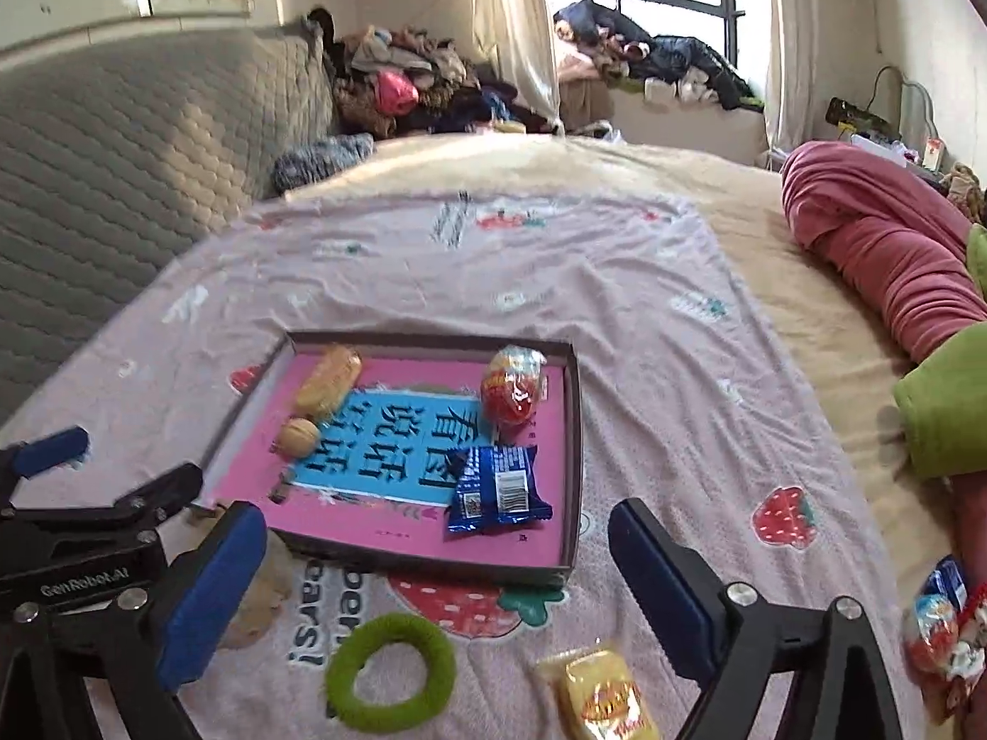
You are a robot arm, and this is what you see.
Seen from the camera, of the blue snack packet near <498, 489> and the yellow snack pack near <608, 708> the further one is the blue snack packet.
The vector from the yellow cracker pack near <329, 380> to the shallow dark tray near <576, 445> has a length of 226 millimeters.
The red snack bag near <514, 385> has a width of 50 millimeters.
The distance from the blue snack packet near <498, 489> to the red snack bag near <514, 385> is 88 millimeters.
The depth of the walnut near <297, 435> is 355 millimeters.
